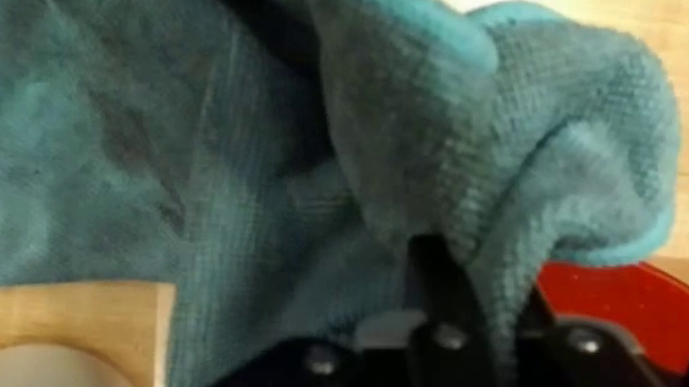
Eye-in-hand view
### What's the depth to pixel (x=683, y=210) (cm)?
35.5

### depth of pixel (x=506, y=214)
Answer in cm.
14.9

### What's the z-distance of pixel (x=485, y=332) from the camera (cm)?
13.0

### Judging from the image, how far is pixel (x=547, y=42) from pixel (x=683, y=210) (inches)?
8.8

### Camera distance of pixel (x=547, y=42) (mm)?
157

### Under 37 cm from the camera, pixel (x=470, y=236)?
yep

